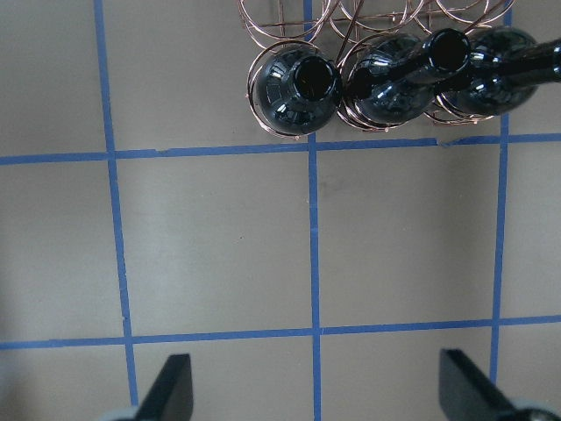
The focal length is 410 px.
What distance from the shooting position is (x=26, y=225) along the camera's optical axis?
0.500 metres

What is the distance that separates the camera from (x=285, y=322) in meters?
0.527

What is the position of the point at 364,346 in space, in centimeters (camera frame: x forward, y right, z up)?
(53.5, 10.4, -18.4)

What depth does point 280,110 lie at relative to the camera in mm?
320

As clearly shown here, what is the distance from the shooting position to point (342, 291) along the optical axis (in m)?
0.523

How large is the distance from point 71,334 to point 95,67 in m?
0.336

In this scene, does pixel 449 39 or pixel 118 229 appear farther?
pixel 118 229

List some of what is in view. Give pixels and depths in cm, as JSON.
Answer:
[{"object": "bottles", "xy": [293, 83], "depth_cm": 23.9}]

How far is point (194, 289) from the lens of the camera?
51.8 centimetres

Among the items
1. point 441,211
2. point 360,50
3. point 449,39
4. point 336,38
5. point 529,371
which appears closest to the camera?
point 449,39

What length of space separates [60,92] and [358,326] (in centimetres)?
46.9

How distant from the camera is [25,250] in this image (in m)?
0.505

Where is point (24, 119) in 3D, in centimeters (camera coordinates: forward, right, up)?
(48.1, -31.1, 10.5)

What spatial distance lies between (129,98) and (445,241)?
427 millimetres

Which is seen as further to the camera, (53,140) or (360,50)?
(53,140)

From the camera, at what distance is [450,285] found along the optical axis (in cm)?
52.5

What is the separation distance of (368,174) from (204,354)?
315 mm

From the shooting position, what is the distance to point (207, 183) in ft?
1.633
